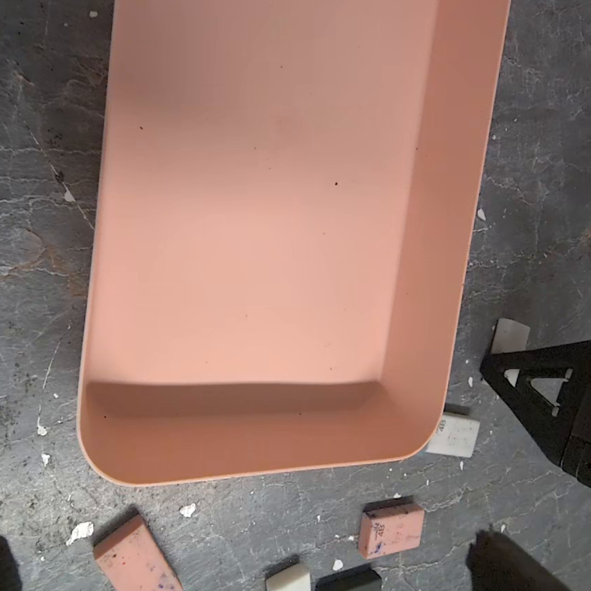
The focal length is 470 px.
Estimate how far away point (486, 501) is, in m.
0.338
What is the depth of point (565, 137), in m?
0.323
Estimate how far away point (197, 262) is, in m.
0.214
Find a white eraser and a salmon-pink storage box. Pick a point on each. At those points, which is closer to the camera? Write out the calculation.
White eraser: at (291, 583), depth ≈ 25.7 cm
Salmon-pink storage box: at (310, 29), depth ≈ 22.1 cm
Depths: 22.1 < 25.7
Answer: salmon-pink storage box
